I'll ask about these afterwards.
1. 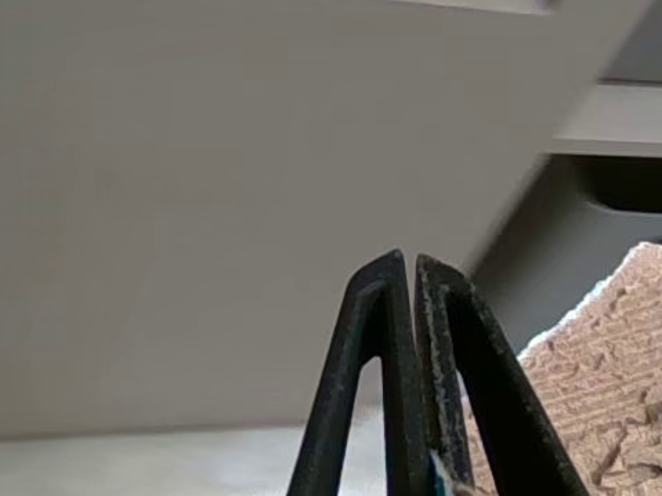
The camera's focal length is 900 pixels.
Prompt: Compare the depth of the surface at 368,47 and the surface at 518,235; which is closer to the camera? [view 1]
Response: The surface at 368,47

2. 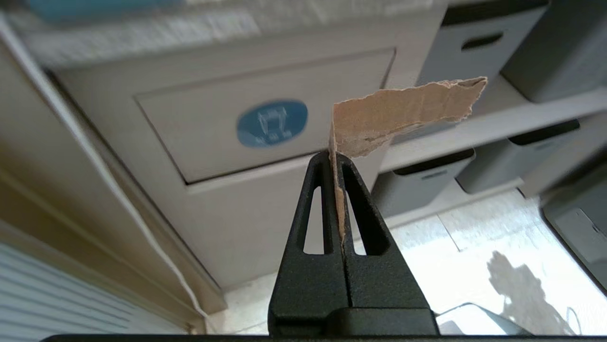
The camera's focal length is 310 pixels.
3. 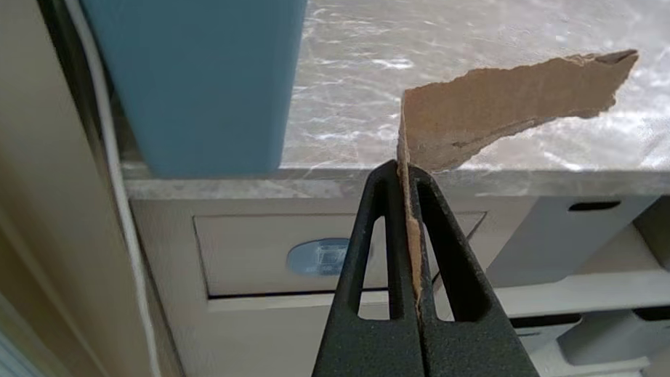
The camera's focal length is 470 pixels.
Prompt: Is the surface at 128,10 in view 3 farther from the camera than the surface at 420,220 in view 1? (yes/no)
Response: No

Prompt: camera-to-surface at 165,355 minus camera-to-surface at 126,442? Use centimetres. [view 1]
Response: -13.6 cm

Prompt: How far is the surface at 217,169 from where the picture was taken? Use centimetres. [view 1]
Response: 53.6 cm

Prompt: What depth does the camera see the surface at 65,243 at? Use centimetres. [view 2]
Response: 34.3 cm

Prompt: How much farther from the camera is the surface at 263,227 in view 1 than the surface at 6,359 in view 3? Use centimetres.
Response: 22.6 cm

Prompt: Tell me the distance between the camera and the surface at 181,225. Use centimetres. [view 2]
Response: 53.0 cm

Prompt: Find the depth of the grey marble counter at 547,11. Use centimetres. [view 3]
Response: 59.4 cm

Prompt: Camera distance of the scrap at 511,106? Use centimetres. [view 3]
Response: 10.7 cm

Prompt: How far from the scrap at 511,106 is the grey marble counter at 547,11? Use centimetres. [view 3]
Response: 57.6 cm

